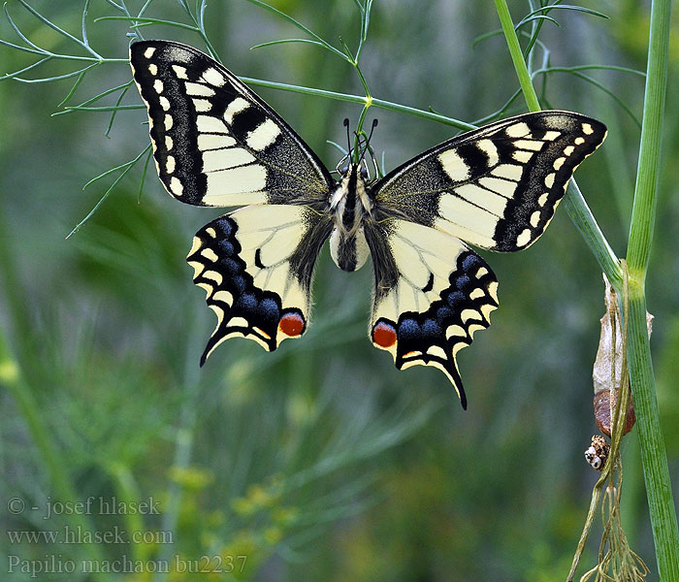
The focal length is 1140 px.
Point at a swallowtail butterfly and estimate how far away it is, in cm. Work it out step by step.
Position in the image: (347, 211)
Edges: (157, 165), (526, 246)
Size in pixels = sqrt((526 - 157)^2 + (246 - 165)^2) = 378 px
Actual size ≈ 5.6 cm
Depth = focal length * actual size / size in pixels = 1140 * 5.6 / 378 = 16.9 cm
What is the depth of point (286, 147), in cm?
17.3
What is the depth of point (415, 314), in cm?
17.4
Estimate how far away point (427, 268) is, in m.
0.178
